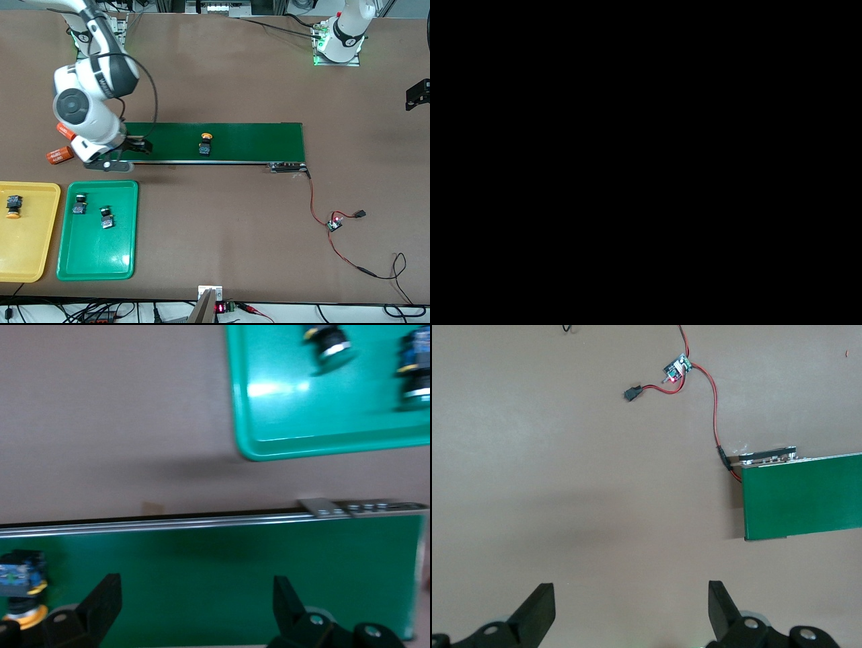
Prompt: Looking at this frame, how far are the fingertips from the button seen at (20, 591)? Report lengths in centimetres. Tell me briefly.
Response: 23.8 cm in a straight line.

